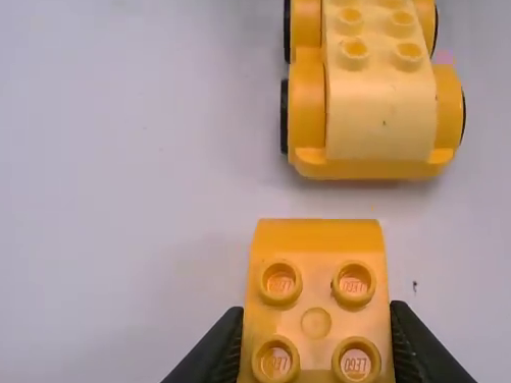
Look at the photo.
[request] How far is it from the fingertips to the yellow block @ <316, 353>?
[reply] 13 millimeters
